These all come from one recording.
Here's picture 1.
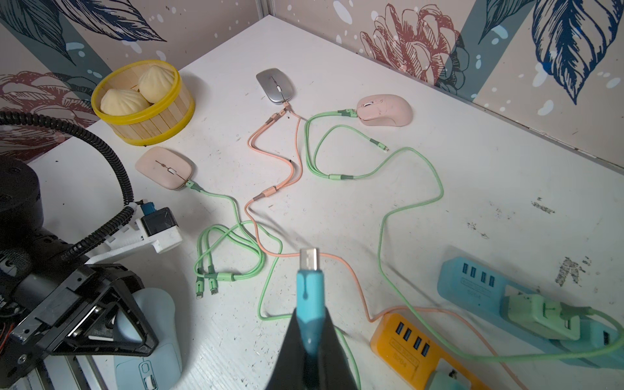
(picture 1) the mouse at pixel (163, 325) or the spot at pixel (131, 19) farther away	spot at pixel (131, 19)
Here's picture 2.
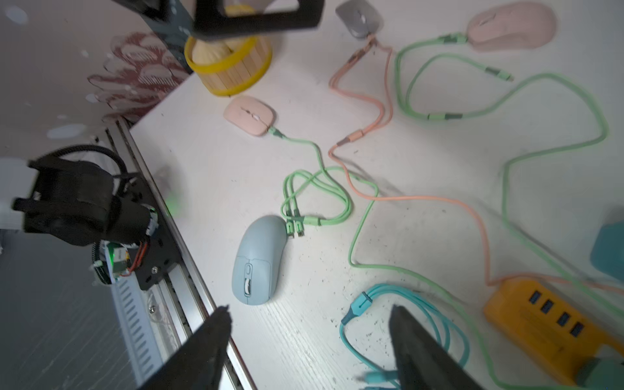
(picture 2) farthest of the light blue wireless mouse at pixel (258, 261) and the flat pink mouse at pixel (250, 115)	flat pink mouse
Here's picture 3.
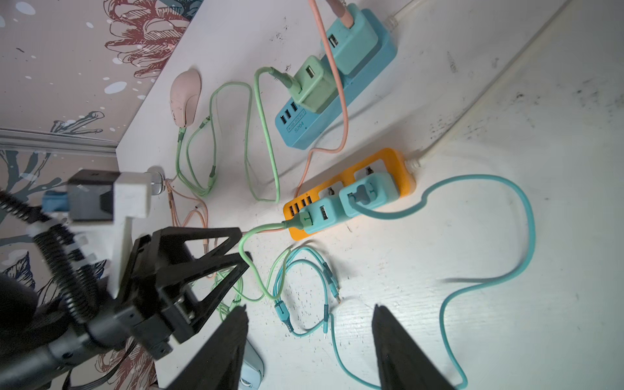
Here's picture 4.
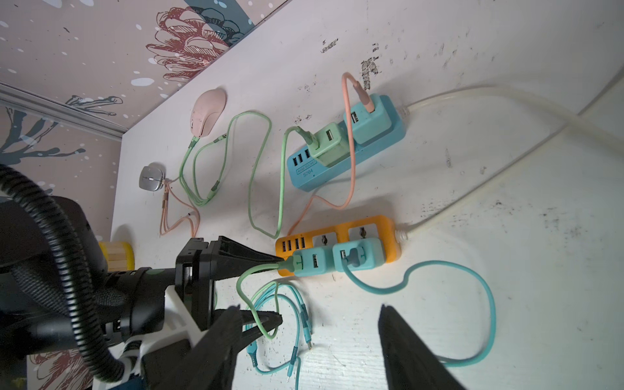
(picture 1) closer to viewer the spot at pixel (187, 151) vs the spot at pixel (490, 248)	spot at pixel (490, 248)
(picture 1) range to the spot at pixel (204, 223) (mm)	355
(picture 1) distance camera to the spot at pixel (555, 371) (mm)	254
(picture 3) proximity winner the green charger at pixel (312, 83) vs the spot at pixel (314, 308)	green charger at pixel (312, 83)
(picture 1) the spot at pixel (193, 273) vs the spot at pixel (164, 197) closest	spot at pixel (193, 273)
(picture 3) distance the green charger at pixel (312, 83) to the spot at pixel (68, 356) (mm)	300
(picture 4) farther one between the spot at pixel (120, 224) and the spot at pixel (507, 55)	spot at pixel (120, 224)
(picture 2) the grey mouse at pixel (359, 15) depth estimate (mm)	408
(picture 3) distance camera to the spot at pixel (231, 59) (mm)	387
